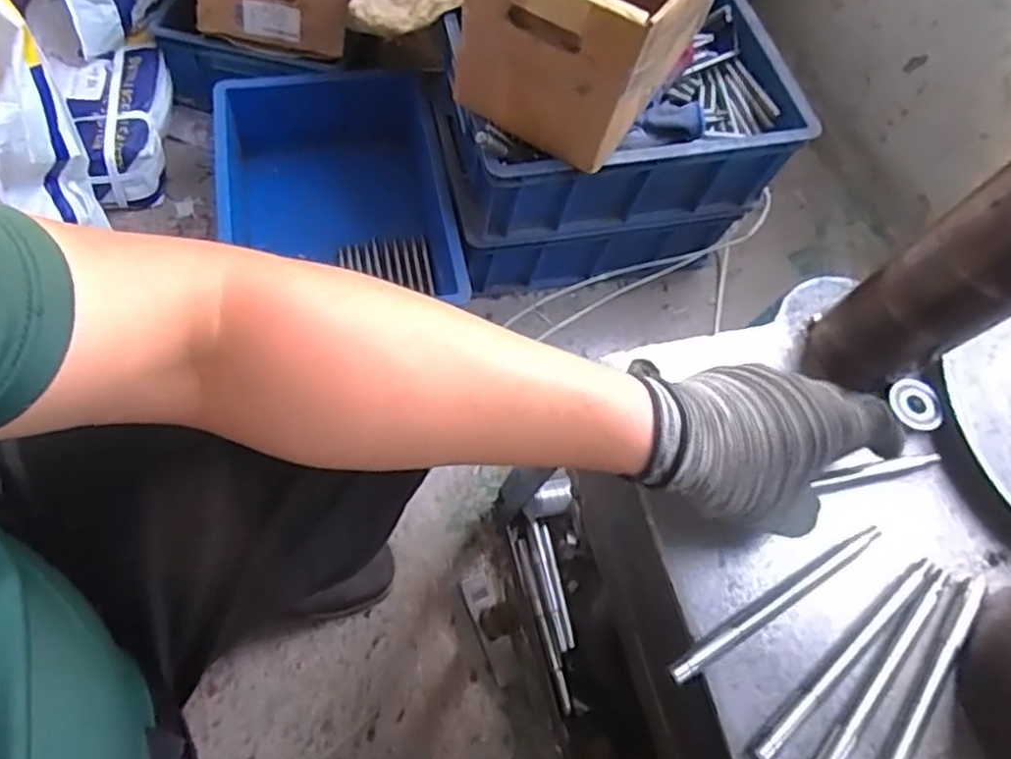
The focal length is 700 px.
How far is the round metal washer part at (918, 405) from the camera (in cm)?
47.1
